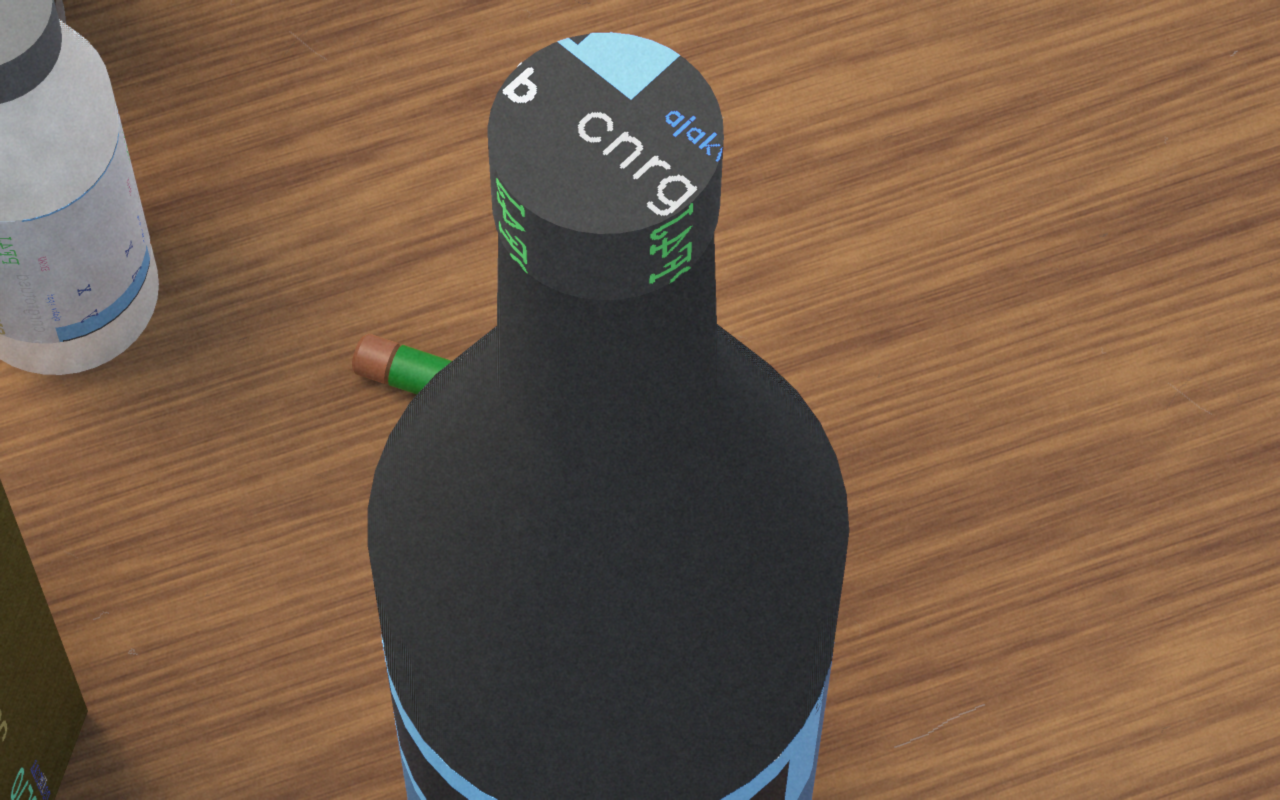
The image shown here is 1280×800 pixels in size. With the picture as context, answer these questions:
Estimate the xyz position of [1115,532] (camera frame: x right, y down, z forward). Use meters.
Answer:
(0.104, 0.029, 0.728)

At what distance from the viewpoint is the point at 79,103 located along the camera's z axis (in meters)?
0.673

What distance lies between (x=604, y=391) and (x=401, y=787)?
266mm

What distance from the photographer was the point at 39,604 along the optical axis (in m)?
0.651

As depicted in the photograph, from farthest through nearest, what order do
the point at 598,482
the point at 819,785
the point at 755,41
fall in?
1. the point at 755,41
2. the point at 819,785
3. the point at 598,482

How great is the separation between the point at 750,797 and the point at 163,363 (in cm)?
24.5

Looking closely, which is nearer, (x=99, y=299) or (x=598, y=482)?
(x=598, y=482)

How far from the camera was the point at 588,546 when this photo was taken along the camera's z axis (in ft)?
1.575

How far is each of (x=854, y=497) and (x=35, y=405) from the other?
0.183m

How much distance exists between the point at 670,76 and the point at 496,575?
0.097 meters

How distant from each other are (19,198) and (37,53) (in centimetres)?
3.7

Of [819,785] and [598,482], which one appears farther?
[819,785]

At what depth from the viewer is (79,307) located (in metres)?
0.721

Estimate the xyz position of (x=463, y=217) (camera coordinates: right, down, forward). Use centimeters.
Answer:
(-4.1, -4.2, 76.4)

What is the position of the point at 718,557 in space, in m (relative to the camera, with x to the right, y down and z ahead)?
(0.012, 0.023, 0.489)

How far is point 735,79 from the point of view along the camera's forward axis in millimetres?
781

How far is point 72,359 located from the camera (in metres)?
0.739

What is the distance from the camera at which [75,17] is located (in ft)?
2.586

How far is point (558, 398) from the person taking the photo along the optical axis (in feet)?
1.497

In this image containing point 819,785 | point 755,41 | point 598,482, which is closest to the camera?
point 598,482

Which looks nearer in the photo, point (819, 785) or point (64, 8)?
point (819, 785)

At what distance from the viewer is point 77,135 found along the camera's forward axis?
674mm

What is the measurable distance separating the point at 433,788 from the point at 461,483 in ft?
0.298
